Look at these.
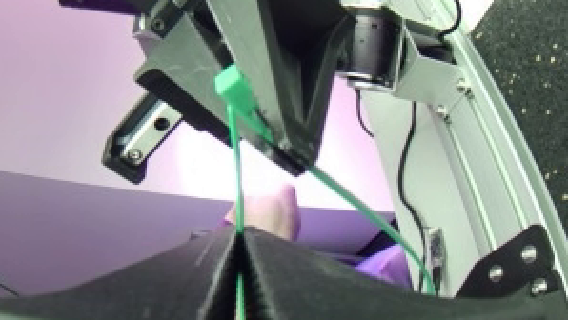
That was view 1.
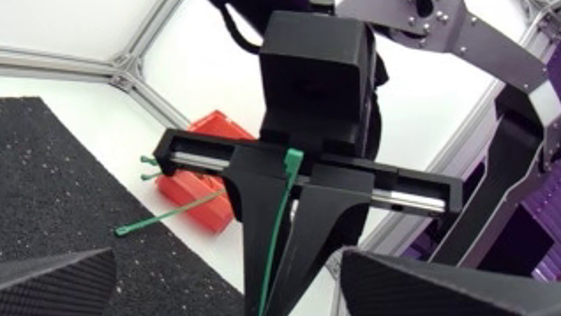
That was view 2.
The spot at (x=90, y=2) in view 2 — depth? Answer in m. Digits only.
0.68
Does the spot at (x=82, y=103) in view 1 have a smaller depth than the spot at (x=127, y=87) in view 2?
No.
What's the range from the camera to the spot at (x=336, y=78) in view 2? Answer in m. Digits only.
0.16
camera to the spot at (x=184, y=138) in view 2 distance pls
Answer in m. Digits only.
0.22
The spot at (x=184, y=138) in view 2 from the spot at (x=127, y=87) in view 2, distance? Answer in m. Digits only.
0.76
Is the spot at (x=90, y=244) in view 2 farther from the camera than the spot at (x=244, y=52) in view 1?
Yes.
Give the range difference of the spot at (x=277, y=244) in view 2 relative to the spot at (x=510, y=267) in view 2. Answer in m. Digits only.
-1.04
